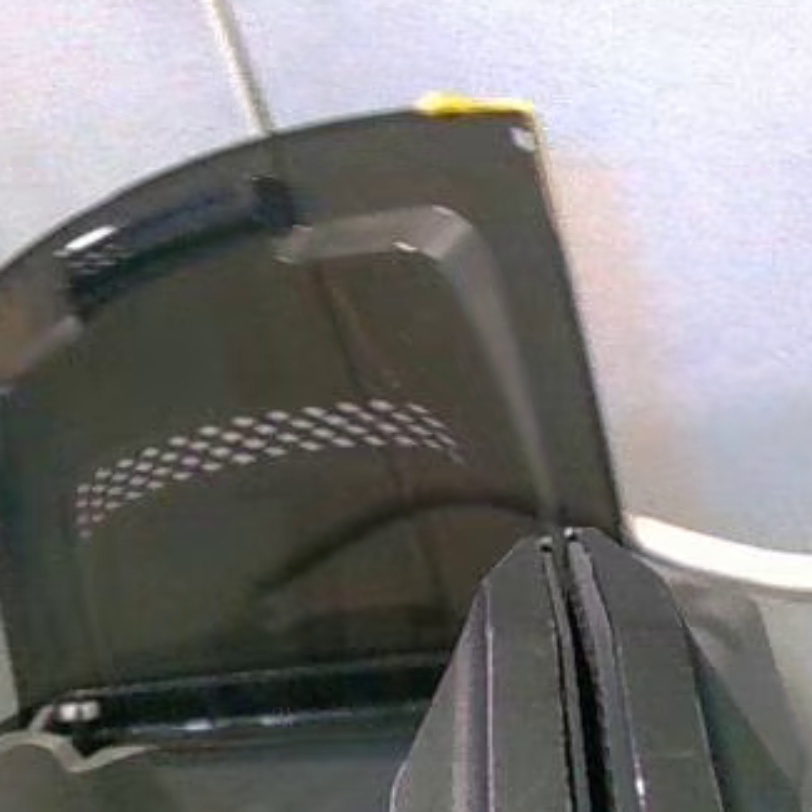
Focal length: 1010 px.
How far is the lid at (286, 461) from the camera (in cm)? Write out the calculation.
Actual size ≈ 27.9 cm
Edge pixels: (217, 157), (336, 675)
Apparent size = √((336 − 217)² + (675 − 157)²) = 531 px
Distance = focal length × actual size / apparent size = 1010 × 27.9 / 531 = 53.1 cm
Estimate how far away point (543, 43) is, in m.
0.587
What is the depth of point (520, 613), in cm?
9.0
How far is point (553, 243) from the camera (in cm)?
43.8
